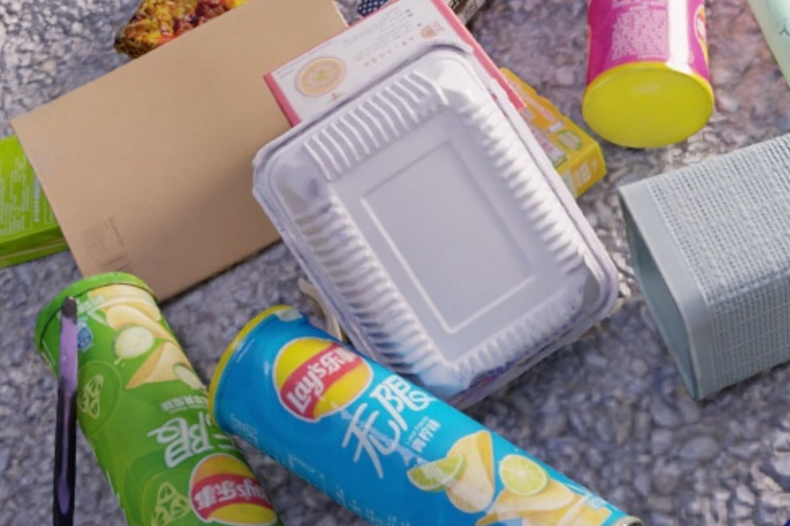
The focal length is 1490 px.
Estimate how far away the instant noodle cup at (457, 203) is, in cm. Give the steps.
Edge pixels: (346, 97), (525, 370)
True size ≈ 16.4 cm
Apparent size = √((525 − 346)² + (370 − 97)²) = 326 px
Distance from the camera = focal length × true size / apparent size = 1490 × 16.4 / 326 = 75.0 cm
